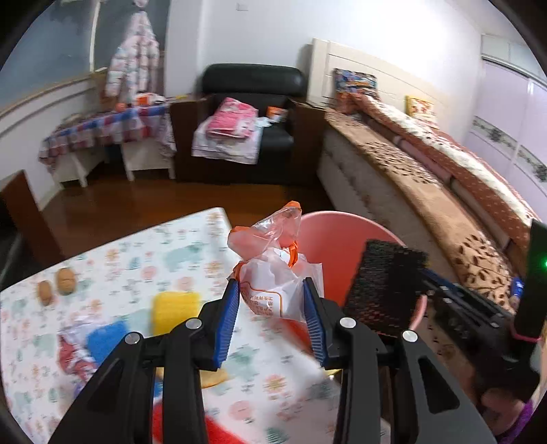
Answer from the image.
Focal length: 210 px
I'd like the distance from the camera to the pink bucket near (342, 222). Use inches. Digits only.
13.3
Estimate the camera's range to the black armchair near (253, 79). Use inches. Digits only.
50.4
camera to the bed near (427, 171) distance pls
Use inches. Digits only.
25.6
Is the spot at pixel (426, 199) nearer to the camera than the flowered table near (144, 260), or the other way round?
flowered table near (144, 260)
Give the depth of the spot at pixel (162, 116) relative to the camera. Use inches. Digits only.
38.8
